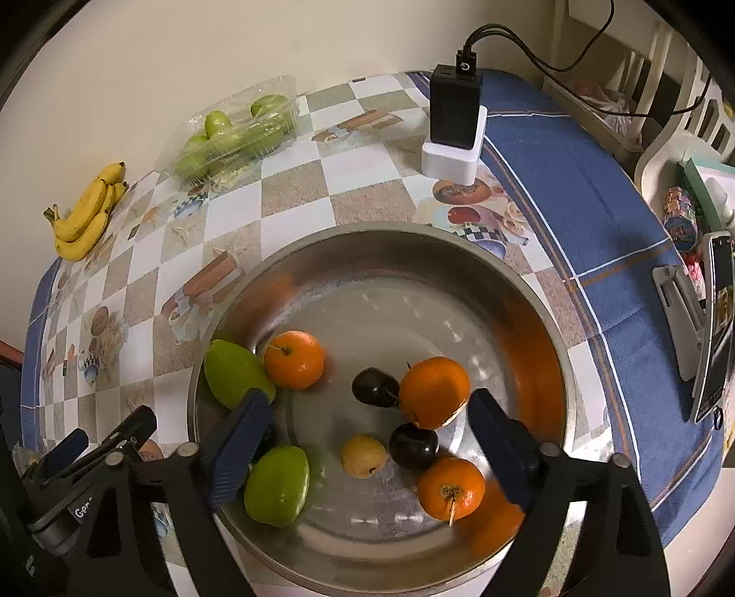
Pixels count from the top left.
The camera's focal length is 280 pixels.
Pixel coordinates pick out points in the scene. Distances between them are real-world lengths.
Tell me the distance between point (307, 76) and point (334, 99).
about 72 mm

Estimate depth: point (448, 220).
about 205 mm

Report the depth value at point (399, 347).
about 178 mm

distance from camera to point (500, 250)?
about 190 mm

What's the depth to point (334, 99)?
about 303 mm

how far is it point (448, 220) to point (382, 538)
about 231 mm

